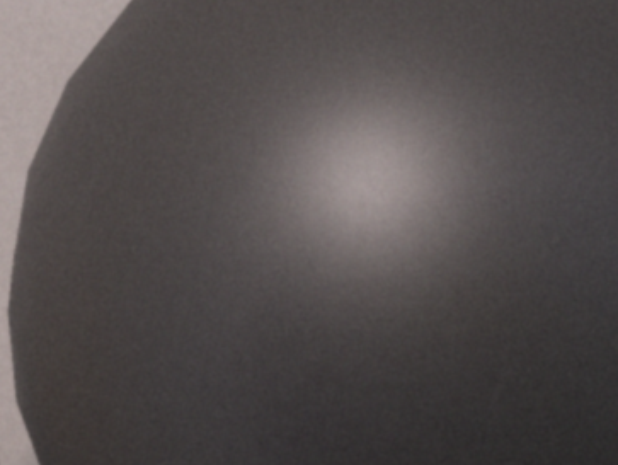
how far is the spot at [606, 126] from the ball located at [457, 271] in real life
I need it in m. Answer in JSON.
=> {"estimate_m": 0.009}
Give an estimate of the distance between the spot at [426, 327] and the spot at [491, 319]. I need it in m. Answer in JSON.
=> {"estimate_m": 0.003}
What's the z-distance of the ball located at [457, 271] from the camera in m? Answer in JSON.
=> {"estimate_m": 0.039}
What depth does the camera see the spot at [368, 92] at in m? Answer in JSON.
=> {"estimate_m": 0.042}
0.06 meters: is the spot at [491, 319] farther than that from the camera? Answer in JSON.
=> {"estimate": false}
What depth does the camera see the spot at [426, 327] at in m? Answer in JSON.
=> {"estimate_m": 0.039}
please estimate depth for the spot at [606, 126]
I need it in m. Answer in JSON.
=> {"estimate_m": 0.040}
